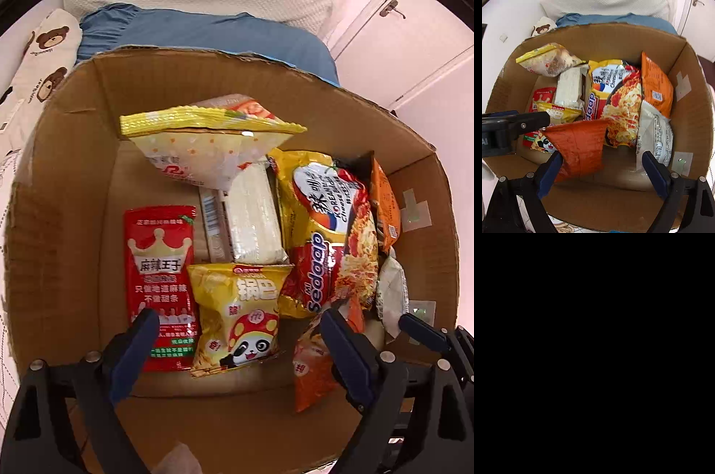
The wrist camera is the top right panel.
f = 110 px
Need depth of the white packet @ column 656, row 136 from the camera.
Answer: ~12.1 centimetres.
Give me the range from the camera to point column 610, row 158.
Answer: ~17.2 centimetres.
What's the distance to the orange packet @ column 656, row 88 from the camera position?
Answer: ~15.0 centimetres.
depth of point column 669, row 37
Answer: ~11.3 centimetres.
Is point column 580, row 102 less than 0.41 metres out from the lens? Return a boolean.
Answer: True
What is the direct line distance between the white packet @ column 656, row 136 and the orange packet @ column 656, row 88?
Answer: ~7.6 centimetres.
